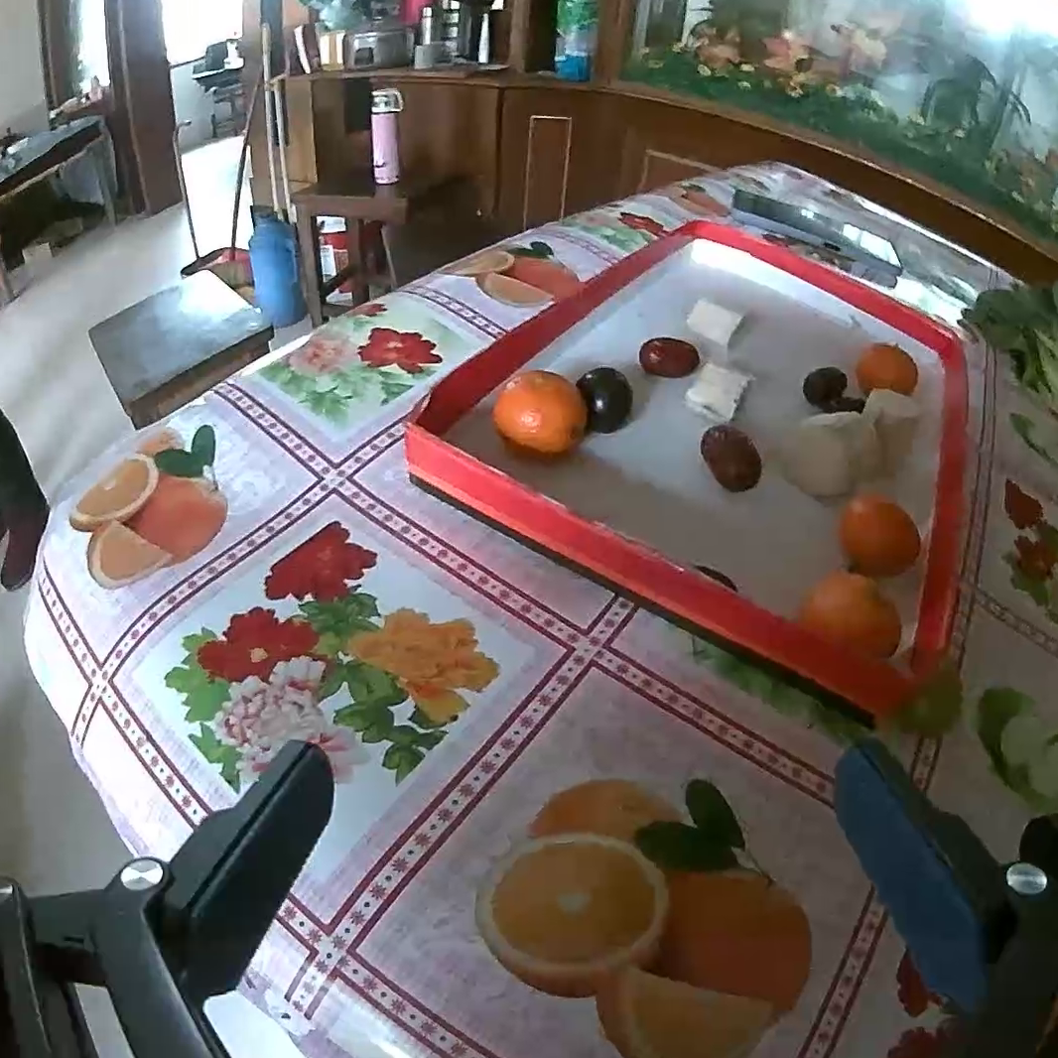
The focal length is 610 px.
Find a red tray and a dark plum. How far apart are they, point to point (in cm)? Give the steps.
Red tray: at (672, 580), depth: about 18.4 cm
Dark plum: at (604, 399), depth: about 24.2 cm
Offset in the image plane: about 7.5 cm
Depth offset = 24.2 - 18.4 = 5.8 cm
Straight-line distance = sqrt(offset in the image plane^2 + depth offset^2) = sqrt(7.5^2 + 5.8^2) = 9.5 cm
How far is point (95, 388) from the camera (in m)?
1.379
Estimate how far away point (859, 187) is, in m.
1.012
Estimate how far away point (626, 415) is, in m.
0.250
